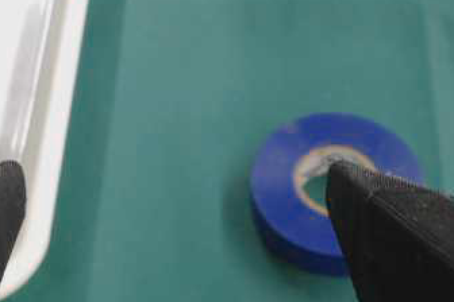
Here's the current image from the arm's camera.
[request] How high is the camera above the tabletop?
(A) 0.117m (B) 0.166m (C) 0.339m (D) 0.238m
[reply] C
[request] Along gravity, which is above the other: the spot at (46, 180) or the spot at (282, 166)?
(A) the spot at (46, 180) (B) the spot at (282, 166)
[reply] A
